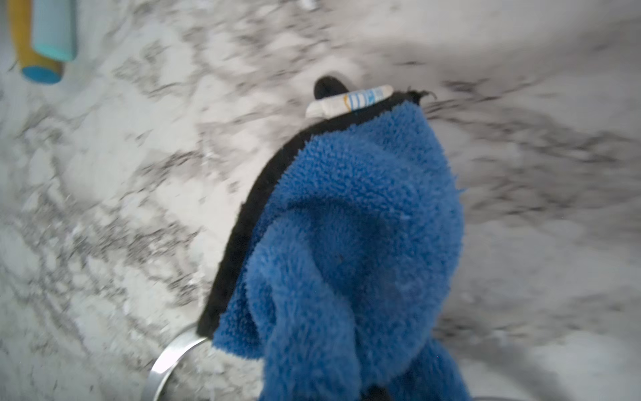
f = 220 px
Operator: Find the distance between the surface at 401,82 and the surface at 145,321. Tell me briefly.
Robot: About 256 millimetres.
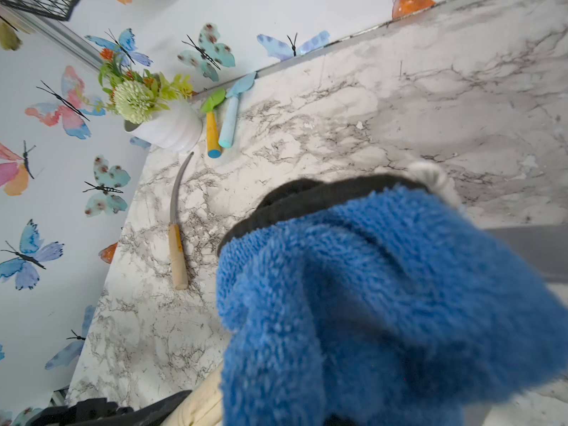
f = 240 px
Operator: Find the distance between the surface at 171,124 and the surface at 502,207. Tell me briefly.
Robot: About 522 millimetres.
